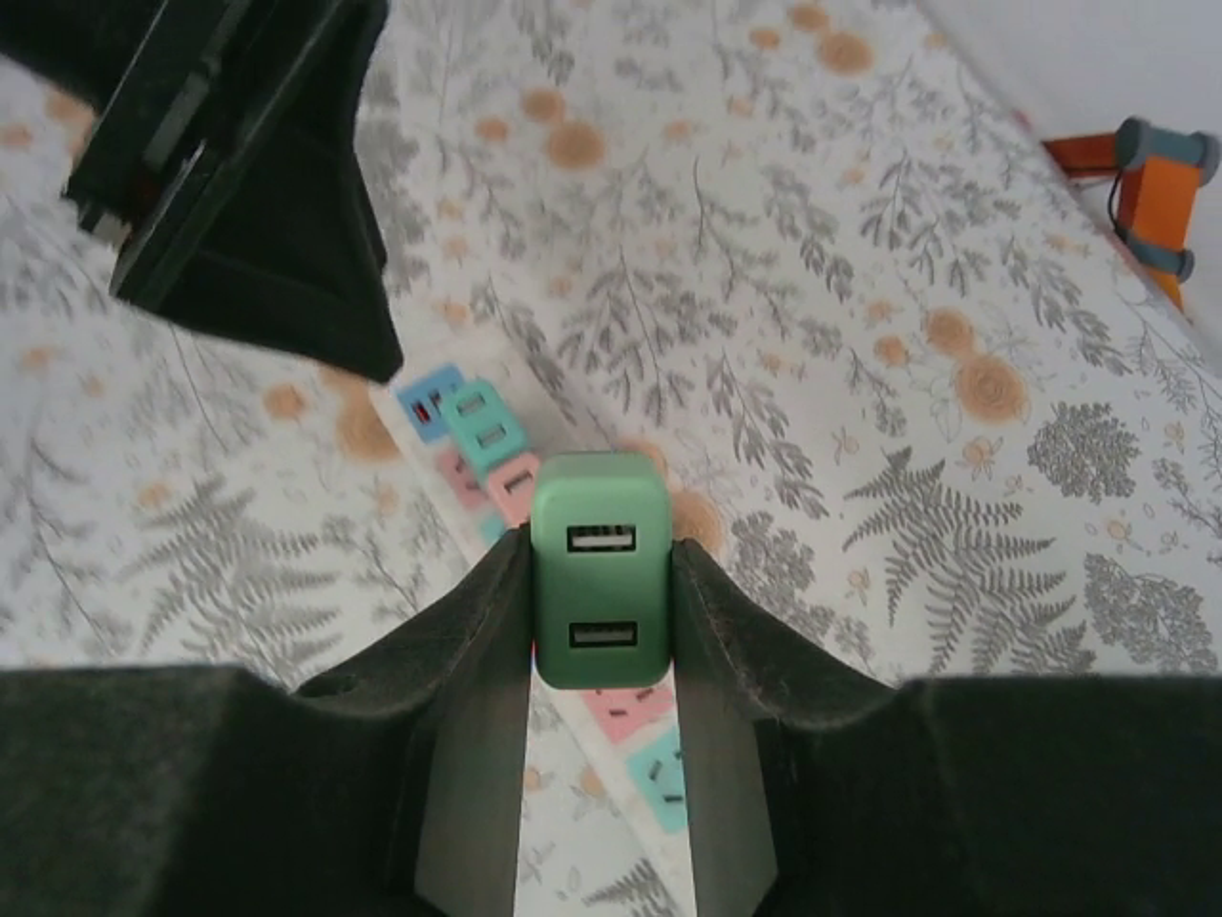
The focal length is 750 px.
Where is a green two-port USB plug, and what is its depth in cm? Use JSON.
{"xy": [602, 562], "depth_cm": 13.7}
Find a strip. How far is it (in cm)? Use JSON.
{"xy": [642, 719], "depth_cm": 32.7}
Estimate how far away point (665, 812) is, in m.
0.31
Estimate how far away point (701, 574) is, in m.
0.12
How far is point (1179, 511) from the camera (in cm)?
39.8
